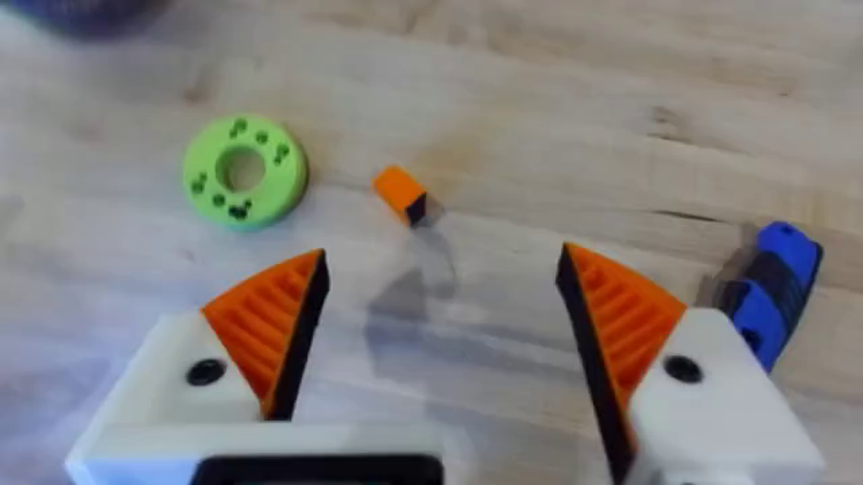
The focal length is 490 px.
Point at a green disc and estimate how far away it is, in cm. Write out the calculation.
Position in the image: (244, 209)
Edges: (202, 130), (284, 212)
Span in the image = √((284 - 202)² + (212 - 130)²) = 116 px
True span ≈ 8.9 cm
Depth = focal length × true span / span in the image = 490 × 8.9 / 116 = 37.6 cm
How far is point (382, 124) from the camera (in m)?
0.39
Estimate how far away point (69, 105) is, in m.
0.39
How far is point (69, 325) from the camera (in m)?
0.38
